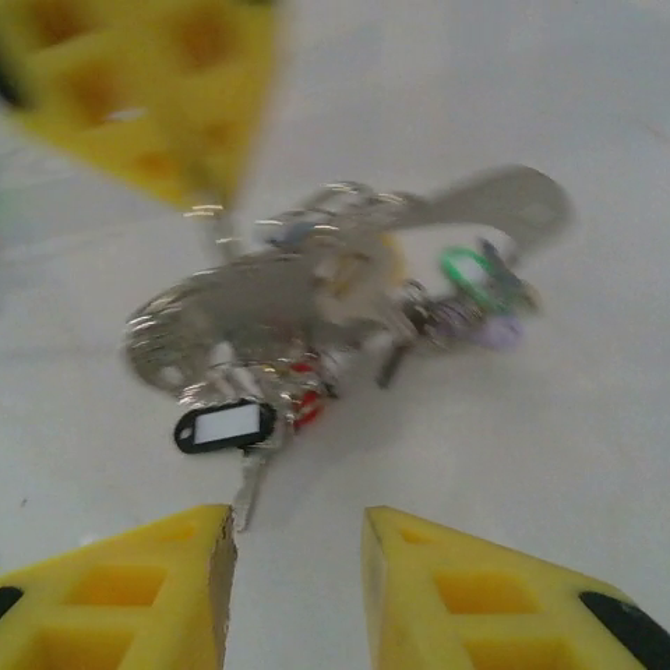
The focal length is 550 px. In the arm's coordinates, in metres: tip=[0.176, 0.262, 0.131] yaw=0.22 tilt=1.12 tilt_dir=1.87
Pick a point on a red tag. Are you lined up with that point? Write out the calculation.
Red tag: pixel (314, 404)
Going straight down, the gripper lands at: (350, 641)
Gap right in the picture ≈ -0.011 m
Gap up in the picture ≈ 0.095 m
Picture right, in the arm's axes = (cos(yaw), sin(yaw)) = (cos(0.22), sin(0.22)) = (0.976, 0.218)
Picture up, in the arm's axes = (-sin(yaw), cos(yaw)) = (-0.218, 0.976)
Move = gap right · picture right + gap up · picture up = -0.011 · (0.976, 0.218) + 0.095 · (-0.218, 0.976) = (-0.031, 0.090) m
Target = tip + move = (0.176, 0.262) + (-0.031, 0.090) = (0.145, 0.352) m
Length of the move = √((-0.031)² + 0.090²) = 0.095 m
Lined up (within 0.02 m)? 0.095 ≥ 0.02, so no
